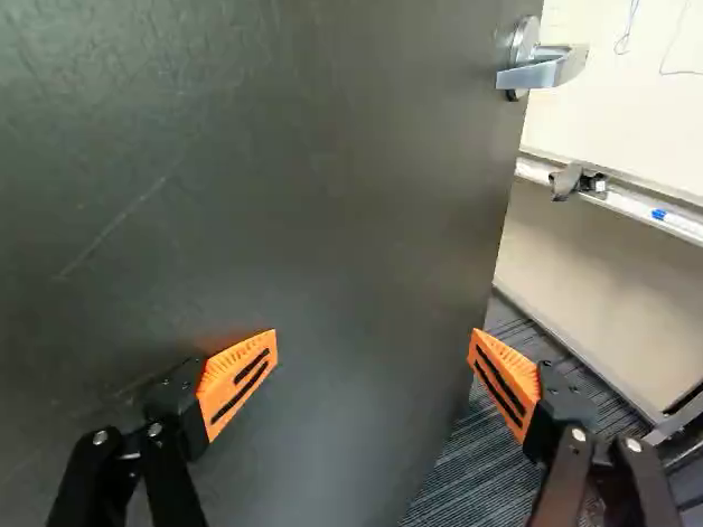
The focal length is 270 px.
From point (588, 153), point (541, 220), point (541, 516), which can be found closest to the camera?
point (541, 516)

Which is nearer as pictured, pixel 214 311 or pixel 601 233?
pixel 214 311

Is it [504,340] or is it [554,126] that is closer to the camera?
[554,126]

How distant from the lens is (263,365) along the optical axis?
6.41 inches

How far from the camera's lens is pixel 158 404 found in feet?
0.35

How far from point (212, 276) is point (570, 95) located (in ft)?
3.21

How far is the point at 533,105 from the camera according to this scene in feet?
2.66

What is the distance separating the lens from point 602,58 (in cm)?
60.3

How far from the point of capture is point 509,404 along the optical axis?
126mm

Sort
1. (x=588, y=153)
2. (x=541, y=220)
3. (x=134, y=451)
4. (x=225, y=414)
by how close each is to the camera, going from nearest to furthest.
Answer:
1. (x=134, y=451)
2. (x=225, y=414)
3. (x=588, y=153)
4. (x=541, y=220)

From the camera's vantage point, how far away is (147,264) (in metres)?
0.12

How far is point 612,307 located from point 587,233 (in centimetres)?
25.9

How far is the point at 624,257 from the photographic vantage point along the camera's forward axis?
0.76 metres

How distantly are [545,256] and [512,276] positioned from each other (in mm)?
218

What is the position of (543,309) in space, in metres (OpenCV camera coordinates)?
(0.825, 0.198, 1.100)

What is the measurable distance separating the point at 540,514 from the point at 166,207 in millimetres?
176

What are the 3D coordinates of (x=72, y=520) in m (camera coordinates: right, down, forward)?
(-0.083, 0.076, 0.072)

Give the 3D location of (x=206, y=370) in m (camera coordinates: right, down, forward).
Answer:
(-0.073, 0.055, 0.134)

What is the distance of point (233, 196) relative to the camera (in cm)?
13.9

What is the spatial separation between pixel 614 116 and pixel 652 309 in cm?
55.8

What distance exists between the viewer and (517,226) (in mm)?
1146

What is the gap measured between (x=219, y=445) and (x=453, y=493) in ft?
3.04

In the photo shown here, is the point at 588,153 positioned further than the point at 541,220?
No
